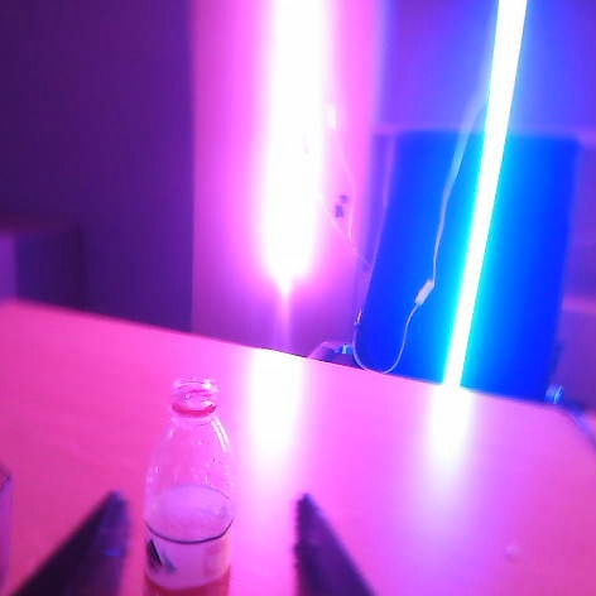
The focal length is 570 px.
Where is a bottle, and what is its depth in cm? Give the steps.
Pixel: (190, 481)
Edge pixels: (147, 487), (232, 487)
Size in pixels = 232 - 147 = 85 px
Physical size: about 5.9 cm
Depth = focal length * physical size / size in pixels = 570 * 5.9 / 85 = 39.6 cm
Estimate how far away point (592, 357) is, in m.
1.478
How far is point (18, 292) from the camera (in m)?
1.976
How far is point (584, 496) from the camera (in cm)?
68.1
